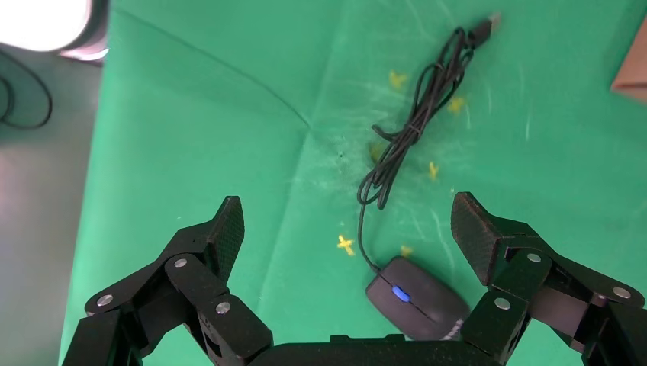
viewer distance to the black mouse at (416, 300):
0.31 m
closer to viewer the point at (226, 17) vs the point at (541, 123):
The point at (226, 17)
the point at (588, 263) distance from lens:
0.34 m
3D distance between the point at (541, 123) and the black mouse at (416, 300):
0.19 m
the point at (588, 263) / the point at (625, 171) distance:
0.10 m
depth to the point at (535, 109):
0.29 m
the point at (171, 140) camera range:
0.26 m
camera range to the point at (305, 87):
0.26 m
